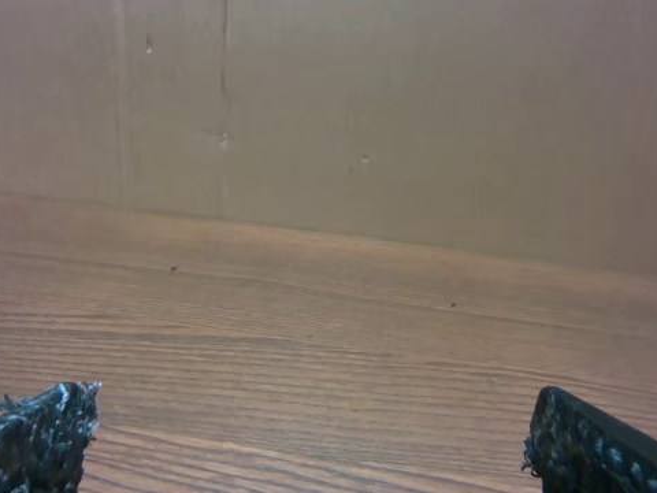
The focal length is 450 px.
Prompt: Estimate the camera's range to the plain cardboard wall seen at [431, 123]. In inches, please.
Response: It's about 22.5 in away.

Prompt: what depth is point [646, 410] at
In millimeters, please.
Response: Its depth is about 375 mm.

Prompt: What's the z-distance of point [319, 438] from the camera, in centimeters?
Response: Maybe 31.3 cm.

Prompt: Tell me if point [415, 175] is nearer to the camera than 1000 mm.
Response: Yep.

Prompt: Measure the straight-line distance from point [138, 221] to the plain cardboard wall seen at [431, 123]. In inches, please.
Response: Estimated: 16.3 in.

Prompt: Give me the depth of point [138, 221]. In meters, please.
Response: It's 0.605 m away.

